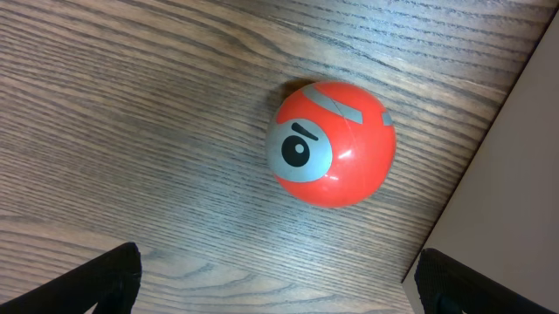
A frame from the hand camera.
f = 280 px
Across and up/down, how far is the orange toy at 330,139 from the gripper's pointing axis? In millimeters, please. right: 20 mm and up: 31 mm
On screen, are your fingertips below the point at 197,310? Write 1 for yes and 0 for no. 0
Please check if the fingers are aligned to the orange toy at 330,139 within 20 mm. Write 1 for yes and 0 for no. 0
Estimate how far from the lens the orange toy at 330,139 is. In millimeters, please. approx. 107 mm
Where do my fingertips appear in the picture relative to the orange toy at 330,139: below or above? below
